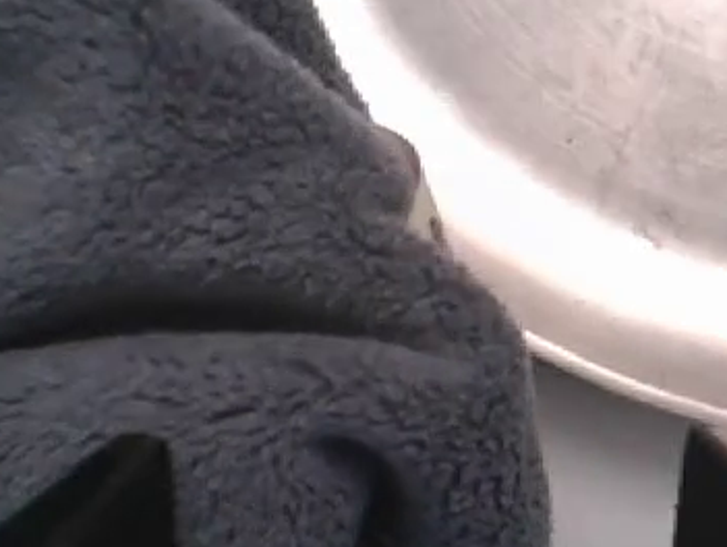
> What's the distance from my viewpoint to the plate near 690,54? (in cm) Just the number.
17.1
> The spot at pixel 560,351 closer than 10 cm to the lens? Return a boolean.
false
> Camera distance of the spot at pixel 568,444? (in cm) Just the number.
17.6
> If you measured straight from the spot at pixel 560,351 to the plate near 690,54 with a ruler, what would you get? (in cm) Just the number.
5.5
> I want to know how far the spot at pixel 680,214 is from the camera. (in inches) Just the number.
6.7
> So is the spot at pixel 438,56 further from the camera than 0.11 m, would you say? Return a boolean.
true
